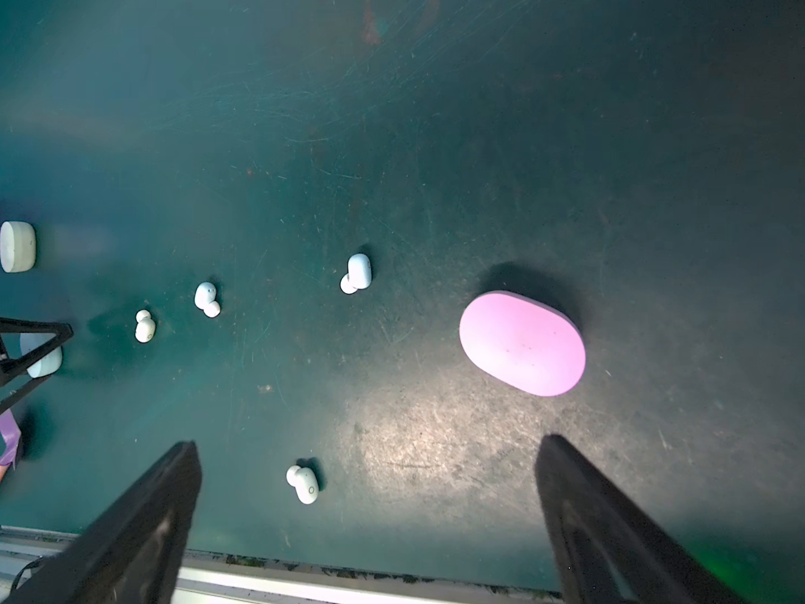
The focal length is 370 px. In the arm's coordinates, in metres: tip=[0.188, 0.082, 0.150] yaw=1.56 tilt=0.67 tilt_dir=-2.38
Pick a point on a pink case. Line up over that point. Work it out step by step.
Pink case: pixel (521, 343)
Where the gripper would land: (470, 355)
Gap right in the picture: about 0.024 m
Gap up in the picture: about 0.009 m
Picture right, in the arm's axes = (cos(yaw), sin(yaw)) = (cos(1.56), sin(1.56)) = (0.011, 1.000)
Picture up, in the arm's axes = (-sin(yaw), cos(yaw)) = (-1.000, 0.011)
Move = gap right * picture right + gap up * picture up = 0.024 * (0.011, 1.000) + 0.009 * (-1.000, 0.011) = (-0.009, 0.024) m
Goal = tip + move = (0.188, 0.082) + (-0.009, 0.024) = (0.179, 0.106) m
Distance to move = sqrt((-0.009)^2 + 0.024^2) = 0.026 m
Lined up already (within 0.02 m)? 0.026 >= 0.02, so no
